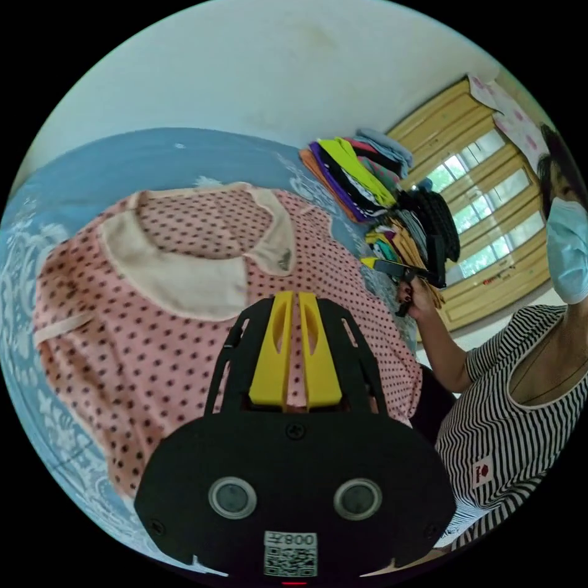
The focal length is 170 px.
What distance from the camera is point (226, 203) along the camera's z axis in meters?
0.363

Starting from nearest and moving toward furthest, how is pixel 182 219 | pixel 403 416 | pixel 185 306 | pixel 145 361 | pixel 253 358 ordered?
pixel 253 358
pixel 145 361
pixel 185 306
pixel 182 219
pixel 403 416

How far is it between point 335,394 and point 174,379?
8.74 inches

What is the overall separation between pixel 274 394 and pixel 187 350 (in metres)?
0.204

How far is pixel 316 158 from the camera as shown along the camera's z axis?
27.82 inches

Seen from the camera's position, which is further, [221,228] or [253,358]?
[221,228]

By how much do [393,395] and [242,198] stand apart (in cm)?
67.4

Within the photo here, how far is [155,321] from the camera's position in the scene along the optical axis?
19.5 centimetres

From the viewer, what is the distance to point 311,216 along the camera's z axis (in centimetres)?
51.5

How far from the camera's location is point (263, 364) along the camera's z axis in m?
0.074

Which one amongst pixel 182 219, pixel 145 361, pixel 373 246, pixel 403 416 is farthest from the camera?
pixel 373 246

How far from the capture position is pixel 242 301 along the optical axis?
0.281m

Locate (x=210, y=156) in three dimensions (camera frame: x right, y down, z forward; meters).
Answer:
(-0.257, -0.424, 0.400)

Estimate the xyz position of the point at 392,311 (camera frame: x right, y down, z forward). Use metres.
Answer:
(0.375, 0.063, 0.601)

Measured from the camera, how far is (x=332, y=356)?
3.06 inches

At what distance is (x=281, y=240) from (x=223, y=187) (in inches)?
8.26

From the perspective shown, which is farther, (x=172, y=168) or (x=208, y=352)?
(x=172, y=168)

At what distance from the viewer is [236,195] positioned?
39.1 centimetres

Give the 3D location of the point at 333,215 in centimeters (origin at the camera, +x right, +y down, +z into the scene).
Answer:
(16.6, -33.1, 67.8)

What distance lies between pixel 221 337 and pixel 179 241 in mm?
187

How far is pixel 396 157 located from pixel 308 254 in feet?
4.266

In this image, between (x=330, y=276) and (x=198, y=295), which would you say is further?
(x=330, y=276)

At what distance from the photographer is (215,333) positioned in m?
0.238
